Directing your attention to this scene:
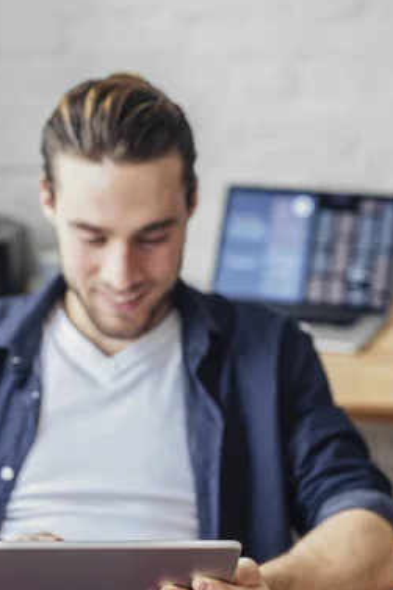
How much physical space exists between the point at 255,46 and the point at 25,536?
134 cm

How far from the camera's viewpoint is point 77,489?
1.33 metres

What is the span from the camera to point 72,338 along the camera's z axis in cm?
142

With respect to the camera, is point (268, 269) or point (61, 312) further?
point (268, 269)

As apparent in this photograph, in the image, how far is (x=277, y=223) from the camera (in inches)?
84.7

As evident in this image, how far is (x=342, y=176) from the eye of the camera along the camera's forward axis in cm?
225

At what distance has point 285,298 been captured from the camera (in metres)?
2.11

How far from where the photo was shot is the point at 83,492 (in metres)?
1.33

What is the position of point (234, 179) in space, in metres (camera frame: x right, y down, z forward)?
(0.08, -0.25, 2.27)

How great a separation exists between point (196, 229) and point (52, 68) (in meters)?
0.46

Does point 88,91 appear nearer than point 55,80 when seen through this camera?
Yes

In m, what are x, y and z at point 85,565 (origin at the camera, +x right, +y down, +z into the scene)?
(-0.11, 0.26, 0.99)

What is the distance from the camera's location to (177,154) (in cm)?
132

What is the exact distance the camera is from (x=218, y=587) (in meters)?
1.01

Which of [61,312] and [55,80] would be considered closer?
[61,312]

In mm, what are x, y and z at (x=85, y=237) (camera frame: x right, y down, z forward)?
(-140, -73, 1316)

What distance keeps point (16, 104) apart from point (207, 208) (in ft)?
1.54

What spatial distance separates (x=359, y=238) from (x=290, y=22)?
48 centimetres

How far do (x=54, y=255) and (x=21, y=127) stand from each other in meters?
0.30

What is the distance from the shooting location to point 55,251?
2.29 m

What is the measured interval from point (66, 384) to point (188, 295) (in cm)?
21
